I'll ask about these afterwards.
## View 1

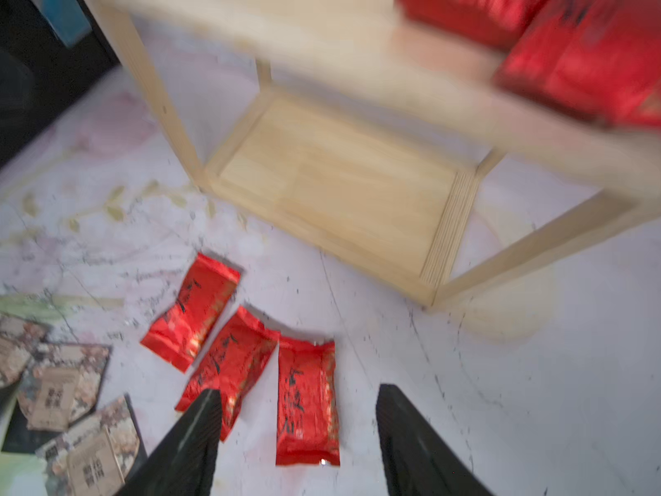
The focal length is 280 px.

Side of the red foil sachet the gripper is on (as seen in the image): right
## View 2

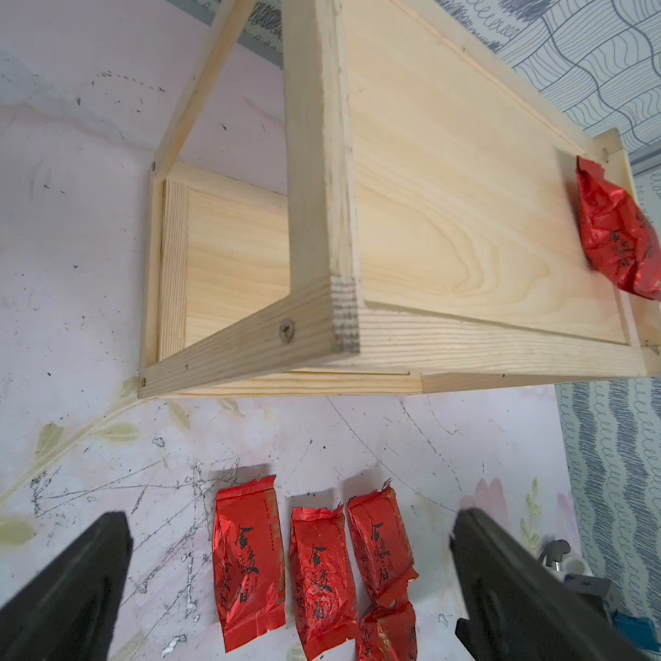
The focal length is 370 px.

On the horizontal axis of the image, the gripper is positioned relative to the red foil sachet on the left.
